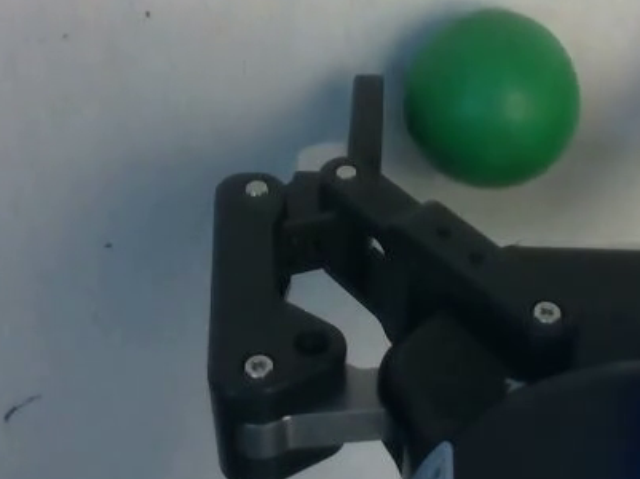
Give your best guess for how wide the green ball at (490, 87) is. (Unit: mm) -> 41 mm
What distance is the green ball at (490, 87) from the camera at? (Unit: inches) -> 8.8 in
